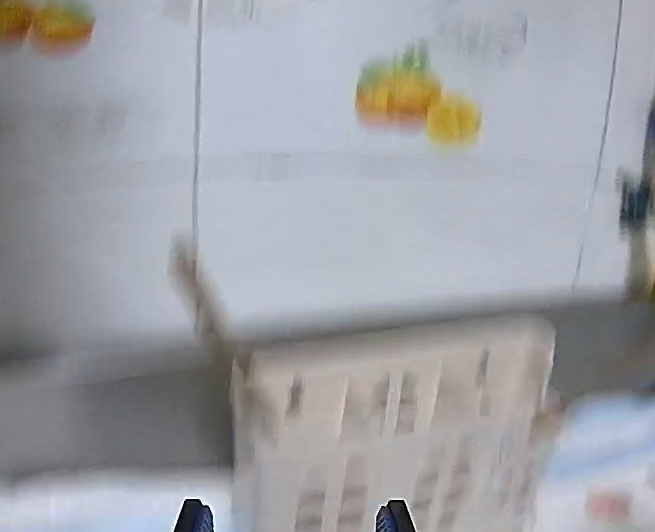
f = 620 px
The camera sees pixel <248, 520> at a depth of 0.30 metres.
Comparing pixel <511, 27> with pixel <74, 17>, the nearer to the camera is pixel <74, 17>.
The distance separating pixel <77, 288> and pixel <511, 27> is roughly 0.34 metres.
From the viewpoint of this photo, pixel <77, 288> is 0.36 metres away.
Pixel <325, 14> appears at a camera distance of 0.36 metres.
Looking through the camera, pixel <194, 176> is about 0.36 metres away.
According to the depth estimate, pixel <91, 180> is 0.34 metres from the camera.
